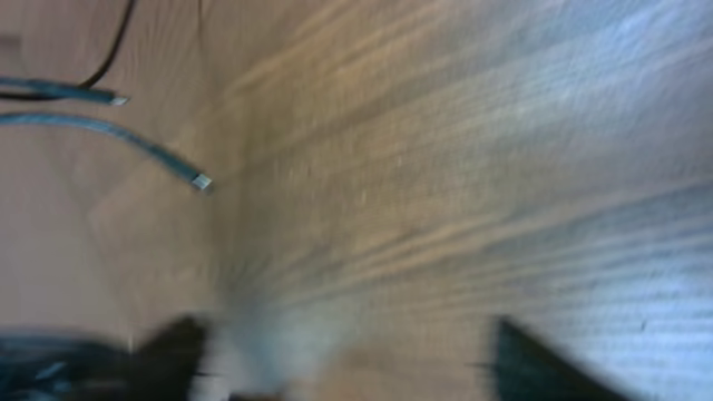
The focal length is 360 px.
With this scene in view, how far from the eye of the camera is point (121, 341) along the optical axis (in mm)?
796

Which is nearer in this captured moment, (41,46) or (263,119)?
(263,119)

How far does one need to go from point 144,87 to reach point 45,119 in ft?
1.755

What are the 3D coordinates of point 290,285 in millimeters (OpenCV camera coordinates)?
(-63, 87, 362)

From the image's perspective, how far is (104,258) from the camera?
0.796 m

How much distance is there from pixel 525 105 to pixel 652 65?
51 mm

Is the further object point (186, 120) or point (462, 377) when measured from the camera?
point (186, 120)

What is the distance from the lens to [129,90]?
0.474 metres

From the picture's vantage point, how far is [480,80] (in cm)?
19.5

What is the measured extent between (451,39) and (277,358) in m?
0.380

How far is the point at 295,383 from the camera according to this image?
1.345 feet

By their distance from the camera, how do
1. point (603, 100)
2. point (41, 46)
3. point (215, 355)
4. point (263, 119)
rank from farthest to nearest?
point (41, 46)
point (215, 355)
point (263, 119)
point (603, 100)

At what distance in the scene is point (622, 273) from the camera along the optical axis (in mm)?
178

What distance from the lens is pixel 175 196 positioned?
47.4 cm

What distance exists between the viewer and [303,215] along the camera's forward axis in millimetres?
319

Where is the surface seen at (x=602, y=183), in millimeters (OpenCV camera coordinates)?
(120, -7, 173)

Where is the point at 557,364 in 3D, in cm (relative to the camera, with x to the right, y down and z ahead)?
(3.9, 3.2, 6.9)

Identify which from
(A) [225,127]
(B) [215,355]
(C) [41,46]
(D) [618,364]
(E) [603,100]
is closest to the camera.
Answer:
(E) [603,100]

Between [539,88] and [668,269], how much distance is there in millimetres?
103

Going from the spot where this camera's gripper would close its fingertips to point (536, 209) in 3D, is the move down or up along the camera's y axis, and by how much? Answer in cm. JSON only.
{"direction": "up", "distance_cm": 2.9}

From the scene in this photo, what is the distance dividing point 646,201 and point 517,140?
63mm

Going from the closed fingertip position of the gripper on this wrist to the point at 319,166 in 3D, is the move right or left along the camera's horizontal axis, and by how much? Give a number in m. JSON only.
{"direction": "left", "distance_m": 0.027}

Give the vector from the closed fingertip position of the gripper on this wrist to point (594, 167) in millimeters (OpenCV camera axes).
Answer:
(116, -50, 78)

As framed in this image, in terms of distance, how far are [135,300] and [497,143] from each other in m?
0.780

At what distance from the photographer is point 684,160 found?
15.2 centimetres

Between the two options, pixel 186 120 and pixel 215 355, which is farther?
pixel 215 355

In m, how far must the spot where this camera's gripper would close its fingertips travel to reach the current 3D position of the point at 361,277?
0.202
